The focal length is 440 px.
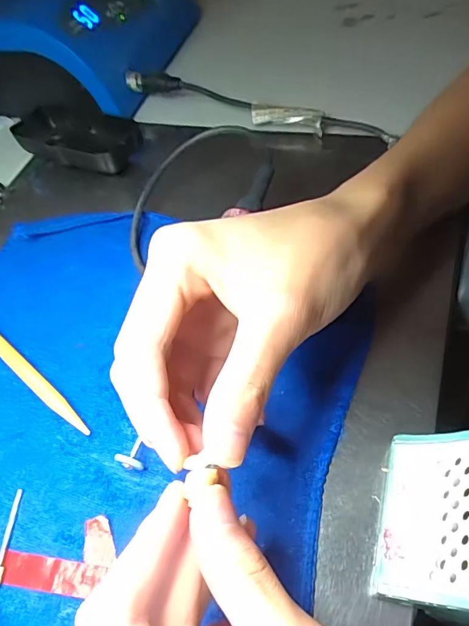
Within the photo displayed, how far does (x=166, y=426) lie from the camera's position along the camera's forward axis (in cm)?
15.0

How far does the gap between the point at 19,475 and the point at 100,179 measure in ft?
0.82

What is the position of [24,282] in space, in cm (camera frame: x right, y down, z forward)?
(-14.4, -1.7, 32.5)

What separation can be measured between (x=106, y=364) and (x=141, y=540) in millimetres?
150

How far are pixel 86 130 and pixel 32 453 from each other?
30.3cm

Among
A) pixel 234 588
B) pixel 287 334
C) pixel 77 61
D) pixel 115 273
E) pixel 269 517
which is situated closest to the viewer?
pixel 234 588

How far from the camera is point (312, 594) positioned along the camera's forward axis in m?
0.17

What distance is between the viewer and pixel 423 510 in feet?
0.58

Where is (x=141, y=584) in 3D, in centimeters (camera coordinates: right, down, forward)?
(-2.7, 7.9, 11.8)

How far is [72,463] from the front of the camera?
227 mm

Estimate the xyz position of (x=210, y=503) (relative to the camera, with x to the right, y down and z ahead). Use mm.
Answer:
(-8, 63, 137)

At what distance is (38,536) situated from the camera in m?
0.20

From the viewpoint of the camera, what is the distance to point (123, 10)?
476 millimetres

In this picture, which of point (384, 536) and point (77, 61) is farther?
point (77, 61)

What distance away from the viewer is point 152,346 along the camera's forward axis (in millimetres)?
160

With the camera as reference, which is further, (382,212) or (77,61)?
(77,61)

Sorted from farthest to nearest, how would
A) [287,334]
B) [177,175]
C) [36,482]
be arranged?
[177,175], [36,482], [287,334]

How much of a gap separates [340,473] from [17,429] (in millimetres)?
179

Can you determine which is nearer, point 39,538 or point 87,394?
point 39,538

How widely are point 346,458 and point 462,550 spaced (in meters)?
0.07

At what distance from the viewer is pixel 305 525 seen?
0.620 ft

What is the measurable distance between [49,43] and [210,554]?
421mm

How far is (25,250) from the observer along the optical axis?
1.131 ft
